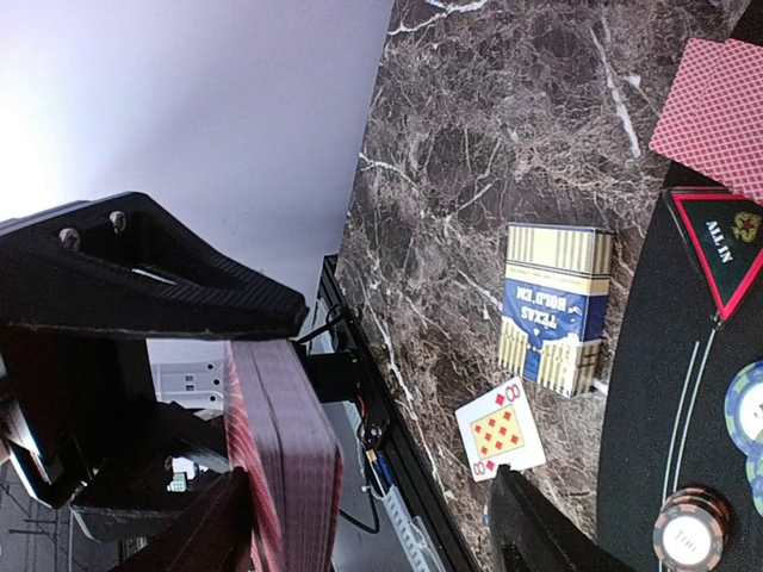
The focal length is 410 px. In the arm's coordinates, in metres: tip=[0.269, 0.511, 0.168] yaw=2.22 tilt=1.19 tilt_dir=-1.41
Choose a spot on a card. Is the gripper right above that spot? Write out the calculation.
Card: pixel (496, 423)
Where the gripper would land: (663, 394)
Error right in the picture ≈ -0.132 m
Error up in the picture ≈ -0.048 m
Picture right, in the arm's axes = (cos(yaw), sin(yaw)) = (cos(2.22), sin(2.22)) = (-0.605, 0.797)
Picture up, in the arm's axes = (-sin(yaw), cos(yaw)) = (-0.797, -0.605)
Move = error right · picture right + error up · picture up = -0.132 · (-0.605, 0.797) + (-0.048) · (-0.797, -0.605) = (0.118, -0.076) m
New position = tip + move = (0.269, 0.511) + (0.118, -0.076) = (0.387, 0.435) m
Distance to move = √(0.118² + (-0.076)²) = 0.140 m
Lined up (within 0.02 m)? 0.140 ≥ 0.02, so no
